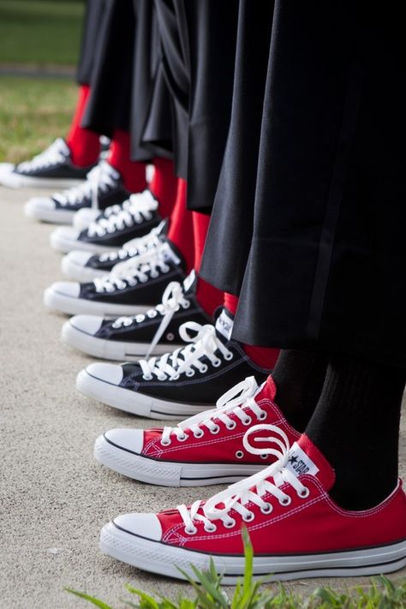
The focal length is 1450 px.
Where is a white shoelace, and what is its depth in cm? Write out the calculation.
Position in the image: (249, 487)
Edge pixels: (188, 534), (289, 450)
Size in pixels = sqrt((289 - 188)^2 + (534 - 450)^2) = 131 px
Physical size ≈ 12.5 cm
Depth = focal length * physical size / size in pixels = 1450 * 12.5 / 131 = 138.4 cm
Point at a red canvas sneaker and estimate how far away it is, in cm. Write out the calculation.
Position in the image: (199, 443)
Edge pixels: (99, 462), (284, 419)
Size in pixels = sqrt((284 - 99)^2 + (462 - 419)^2) = 190 px
Physical size ≈ 20.0 cm
Depth = focal length * physical size / size in pixels = 1450 * 20.0 / 190 = 152.6 cm
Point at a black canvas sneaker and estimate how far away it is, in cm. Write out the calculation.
Position in the image: (174, 375)
Edge pixels: (85, 394), (246, 355)
Size in pixels = sqrt((246 - 85)^2 + (394 - 355)^2) = 166 px
Physical size ≈ 19.5 cm
Depth = focal length * physical size / size in pixels = 1450 * 19.5 / 166 = 170.3 cm
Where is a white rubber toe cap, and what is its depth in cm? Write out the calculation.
Position in the image: (140, 525)
Edge pixels: (115, 518), (161, 530)
Size in pixels = sqrt((161 - 115)^2 + (530 - 518)^2) = 48 px
Physical size ≈ 4.5 cm
Depth = focal length * physical size / size in pixels = 1450 * 4.5 / 48 = 135.9 cm
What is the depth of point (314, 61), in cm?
129.5
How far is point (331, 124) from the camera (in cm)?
129.5
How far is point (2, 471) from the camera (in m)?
1.548
